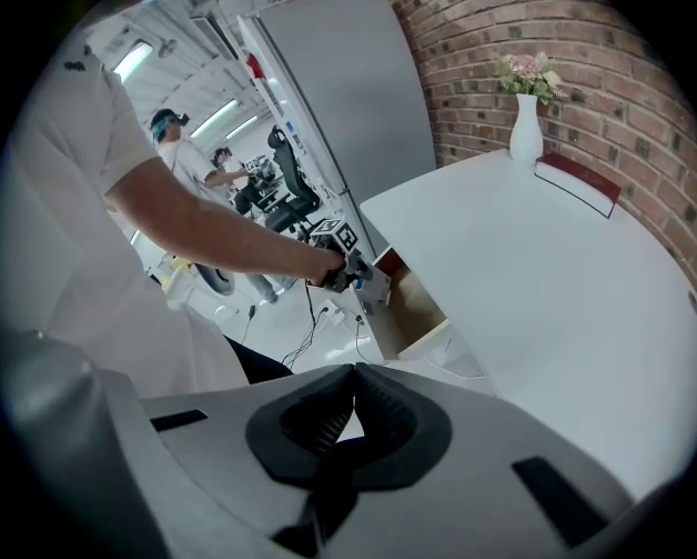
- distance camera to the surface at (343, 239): 363 mm
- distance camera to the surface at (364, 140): 611 mm
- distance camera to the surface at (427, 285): 239 mm
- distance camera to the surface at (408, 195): 397 mm
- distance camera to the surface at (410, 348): 360 mm
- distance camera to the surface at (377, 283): 514 mm
